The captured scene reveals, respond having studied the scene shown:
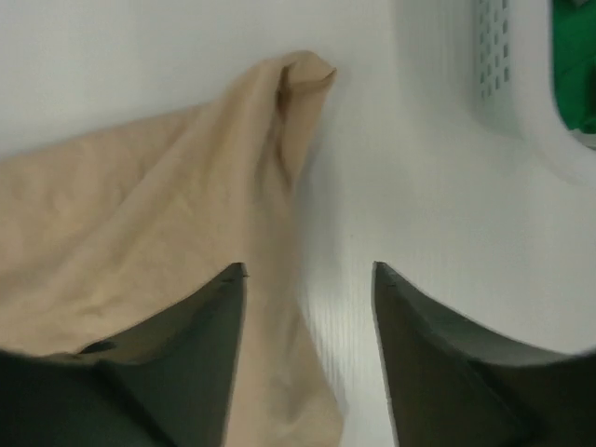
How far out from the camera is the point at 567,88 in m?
0.177

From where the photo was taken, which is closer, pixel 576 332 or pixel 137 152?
pixel 137 152

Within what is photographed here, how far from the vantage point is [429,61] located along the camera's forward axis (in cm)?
23.7

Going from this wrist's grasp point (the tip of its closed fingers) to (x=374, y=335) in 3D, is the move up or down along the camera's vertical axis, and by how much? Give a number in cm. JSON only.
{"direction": "down", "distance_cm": 5.1}

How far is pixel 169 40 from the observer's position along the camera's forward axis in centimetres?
22.7

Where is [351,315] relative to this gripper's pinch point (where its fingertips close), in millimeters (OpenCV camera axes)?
(29, 38, 94)

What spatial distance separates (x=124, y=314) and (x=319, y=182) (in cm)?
13.7

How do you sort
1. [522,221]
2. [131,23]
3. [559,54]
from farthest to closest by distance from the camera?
1. [522,221]
2. [131,23]
3. [559,54]

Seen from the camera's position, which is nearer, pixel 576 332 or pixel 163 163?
pixel 163 163

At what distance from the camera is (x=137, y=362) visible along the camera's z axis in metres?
0.061

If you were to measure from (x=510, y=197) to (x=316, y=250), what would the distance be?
12.6 centimetres

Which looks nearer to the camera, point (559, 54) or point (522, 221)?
point (559, 54)

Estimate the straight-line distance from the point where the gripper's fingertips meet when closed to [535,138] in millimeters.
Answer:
93

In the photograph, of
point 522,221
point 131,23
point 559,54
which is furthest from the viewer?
point 522,221

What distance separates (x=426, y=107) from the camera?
23.8 centimetres

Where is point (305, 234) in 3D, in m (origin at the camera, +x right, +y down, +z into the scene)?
(0.005, 0.006, 0.238)

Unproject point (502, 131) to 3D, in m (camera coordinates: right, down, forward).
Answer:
(0.125, -0.056, 0.240)

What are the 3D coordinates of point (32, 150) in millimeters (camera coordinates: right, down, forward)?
(-147, -41, 227)

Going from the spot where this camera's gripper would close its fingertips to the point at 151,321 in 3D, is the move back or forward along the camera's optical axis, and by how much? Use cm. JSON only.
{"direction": "back", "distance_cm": 5.6}

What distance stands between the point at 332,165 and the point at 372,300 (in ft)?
0.278

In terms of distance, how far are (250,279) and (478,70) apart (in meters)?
0.181

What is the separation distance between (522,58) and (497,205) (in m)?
0.129

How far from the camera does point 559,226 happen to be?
0.248 metres

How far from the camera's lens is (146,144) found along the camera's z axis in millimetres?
230

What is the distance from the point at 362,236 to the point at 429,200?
0.152 ft

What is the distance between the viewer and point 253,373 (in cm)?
24.2

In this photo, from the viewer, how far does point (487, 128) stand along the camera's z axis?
24.2 centimetres
